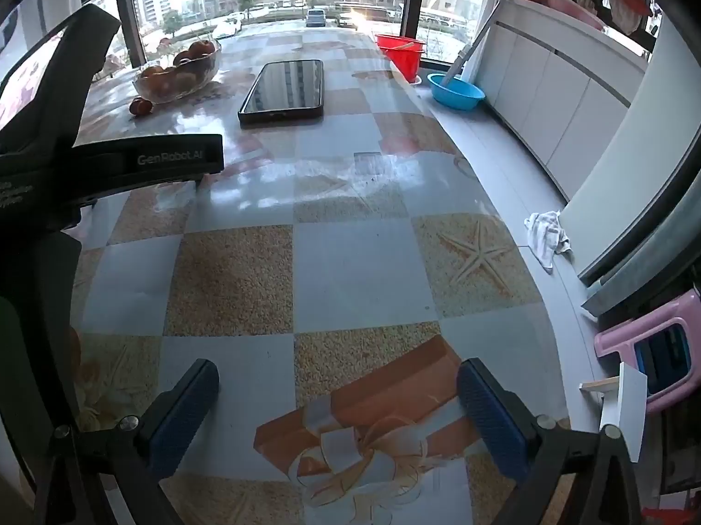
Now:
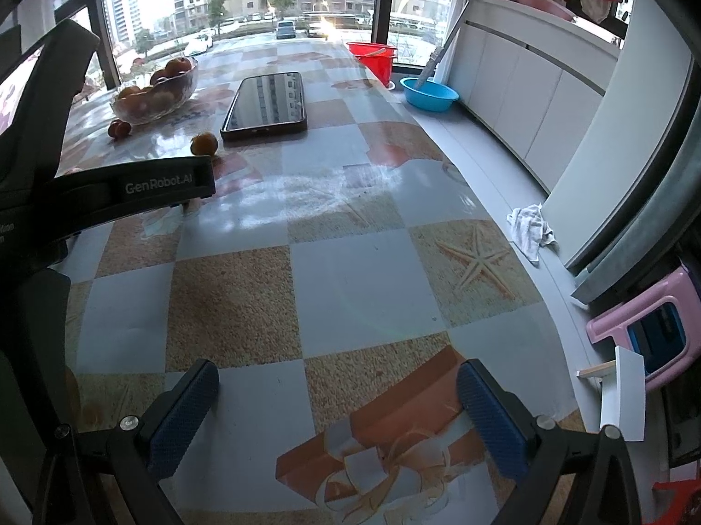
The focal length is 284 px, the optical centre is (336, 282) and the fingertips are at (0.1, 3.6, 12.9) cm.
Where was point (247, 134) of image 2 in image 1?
[263, 117]
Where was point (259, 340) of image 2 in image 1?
[254, 312]
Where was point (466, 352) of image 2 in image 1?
[456, 344]
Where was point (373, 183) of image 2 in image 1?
[382, 172]
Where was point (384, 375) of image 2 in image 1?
[370, 357]
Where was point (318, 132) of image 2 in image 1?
[334, 119]
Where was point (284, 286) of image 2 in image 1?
[284, 263]
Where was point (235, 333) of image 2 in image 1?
[232, 304]
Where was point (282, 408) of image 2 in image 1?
[267, 379]
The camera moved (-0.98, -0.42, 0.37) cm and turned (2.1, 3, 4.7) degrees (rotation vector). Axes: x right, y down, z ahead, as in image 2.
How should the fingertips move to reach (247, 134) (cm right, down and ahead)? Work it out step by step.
Same point in image 1: (263, 117)
Lens distortion: too large to triangulate
Estimated depth ≈ 22.1 cm
Right of the camera ≈ -8.0 cm
Down from the camera ≈ -13.3 cm
From the fingertips = (right, down, depth) − fingertips = (-8.0, -13.3, 22.1) − (0.1, 3.6, 12.9) = (-8.1, -16.9, 9.2) cm
Between the fingers? no
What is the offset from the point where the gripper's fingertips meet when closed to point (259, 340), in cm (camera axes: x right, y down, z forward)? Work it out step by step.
Same point in image 1: (254, 312)
Lens distortion: small
With the camera's turn undone = (254, 312) rotated by (-2.1, -3, -4.7) degrees = (240, 331)
Parallax in x = 240 − 259 = -19 px
Pixels from centre = 240 − 336 = -96 px
Depth = (focal length × move right − pixels from centre × move ahead) / parallax = (284 × (-0.98) − (-96) × 0.37) / (-19) = (-278.32 − (-35.52)) / (-19) = -242.8 / (-19) = 12.8 cm
Right of the camera ≈ -3.6 cm
Down from the camera ≈ 2.7 cm
From the fingertips = (right, down, depth) − fingertips = (-3.6, 2.7, 12.8) − (0.1, 3.6, 12.9) = (-3.7, -0.9, -0.1) cm
Between the fingers? maybe
